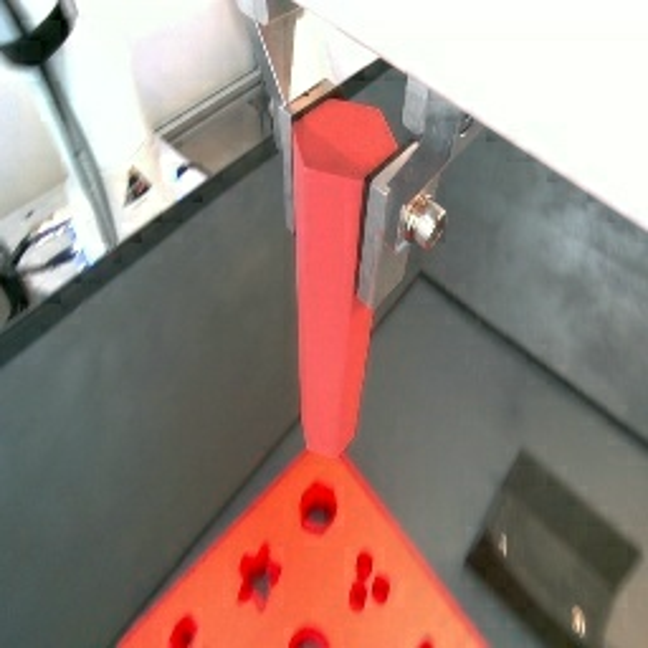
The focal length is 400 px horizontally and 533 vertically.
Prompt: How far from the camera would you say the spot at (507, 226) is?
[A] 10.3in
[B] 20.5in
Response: [B] 20.5in

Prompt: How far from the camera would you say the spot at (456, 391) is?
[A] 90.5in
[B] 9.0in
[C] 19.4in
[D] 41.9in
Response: [C] 19.4in

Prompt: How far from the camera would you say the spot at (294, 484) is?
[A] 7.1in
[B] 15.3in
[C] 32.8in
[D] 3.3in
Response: [B] 15.3in

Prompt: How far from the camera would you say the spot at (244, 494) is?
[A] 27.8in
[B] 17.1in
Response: [B] 17.1in

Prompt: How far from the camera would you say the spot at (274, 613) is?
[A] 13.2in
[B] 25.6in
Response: [A] 13.2in

